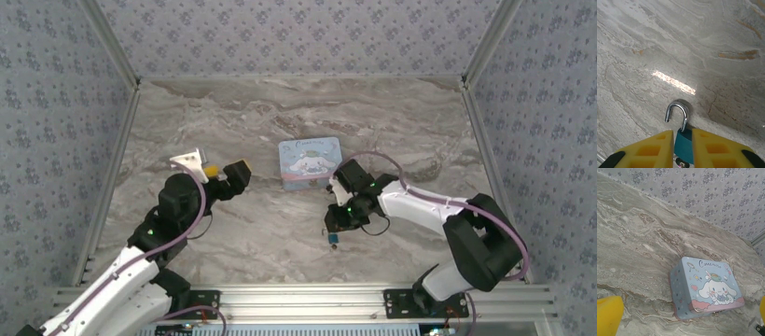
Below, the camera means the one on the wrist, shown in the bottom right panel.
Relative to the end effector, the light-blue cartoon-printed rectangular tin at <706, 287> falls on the right.
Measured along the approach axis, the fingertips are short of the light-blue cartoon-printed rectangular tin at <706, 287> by 18 cm.
